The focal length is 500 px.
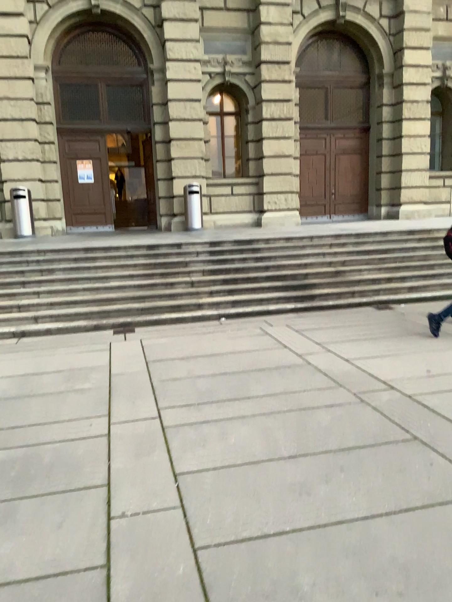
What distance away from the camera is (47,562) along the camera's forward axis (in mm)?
2309

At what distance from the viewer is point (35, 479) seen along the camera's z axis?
10.0ft

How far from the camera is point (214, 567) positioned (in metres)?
2.23

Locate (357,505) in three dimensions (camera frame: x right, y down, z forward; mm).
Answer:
(704, 1121, 2650)

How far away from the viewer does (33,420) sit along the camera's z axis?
397cm

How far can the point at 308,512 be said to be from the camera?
261 centimetres

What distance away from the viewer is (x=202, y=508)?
2682mm

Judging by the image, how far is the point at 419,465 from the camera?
3039 mm

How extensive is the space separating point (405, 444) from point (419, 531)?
94 centimetres

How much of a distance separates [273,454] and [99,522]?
1.18m

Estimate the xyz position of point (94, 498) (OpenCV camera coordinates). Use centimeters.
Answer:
(-74, 115, 281)

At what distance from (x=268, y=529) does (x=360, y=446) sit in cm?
107

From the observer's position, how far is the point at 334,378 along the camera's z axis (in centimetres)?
464

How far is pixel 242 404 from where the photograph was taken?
162 inches

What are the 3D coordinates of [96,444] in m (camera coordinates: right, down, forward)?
(-0.90, 1.05, 3.49)
